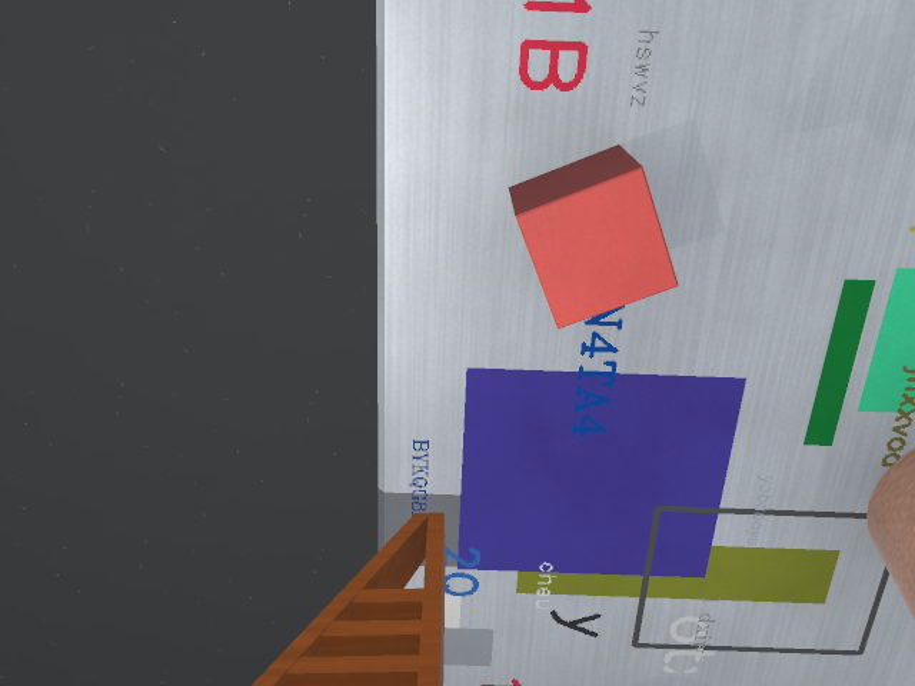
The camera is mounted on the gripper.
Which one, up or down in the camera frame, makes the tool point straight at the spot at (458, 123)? up
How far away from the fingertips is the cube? 3.5 inches
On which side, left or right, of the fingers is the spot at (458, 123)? left
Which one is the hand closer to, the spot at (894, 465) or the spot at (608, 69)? the spot at (608, 69)
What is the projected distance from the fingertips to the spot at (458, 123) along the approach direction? 4.5 inches
